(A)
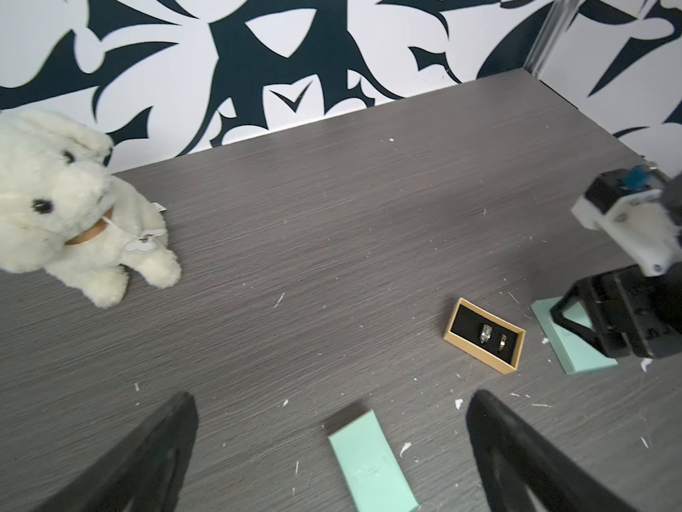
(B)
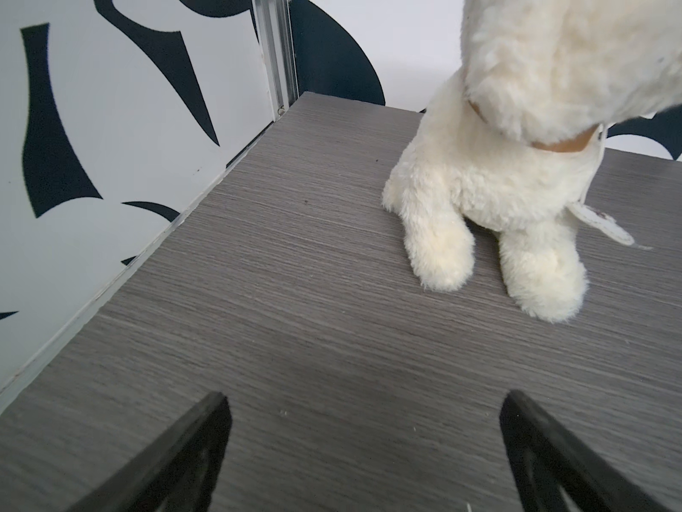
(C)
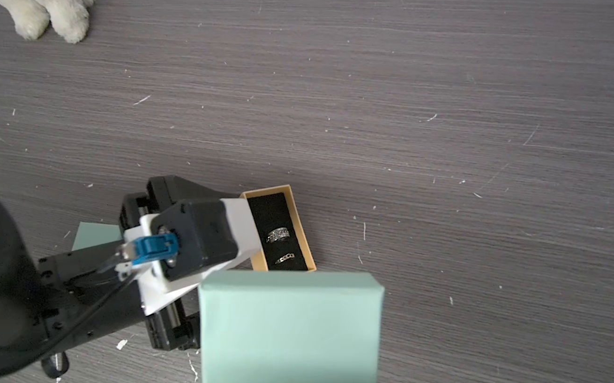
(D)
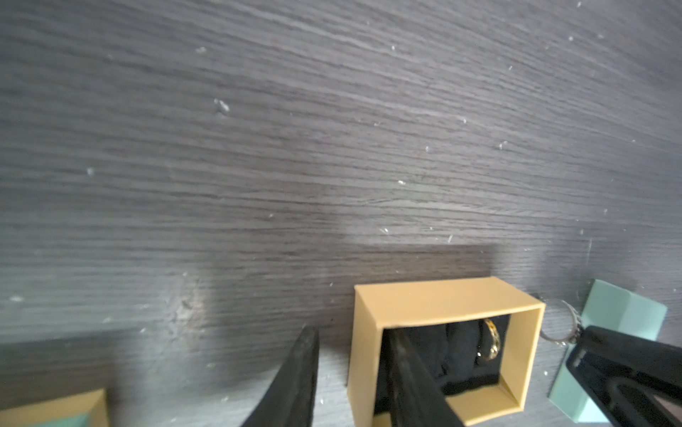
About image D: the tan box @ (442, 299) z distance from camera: 9.2cm
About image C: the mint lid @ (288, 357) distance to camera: 7.8cm
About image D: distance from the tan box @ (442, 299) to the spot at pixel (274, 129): 8.5cm
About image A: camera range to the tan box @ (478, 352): 34.1cm
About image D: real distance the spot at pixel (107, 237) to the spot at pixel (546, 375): 23.1cm
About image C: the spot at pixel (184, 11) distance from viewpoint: 46.3cm
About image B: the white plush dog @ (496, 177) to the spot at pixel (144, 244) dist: 31.5cm
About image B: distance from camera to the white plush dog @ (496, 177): 15.3cm
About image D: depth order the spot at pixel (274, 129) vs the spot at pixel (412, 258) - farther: The spot at pixel (412, 258)
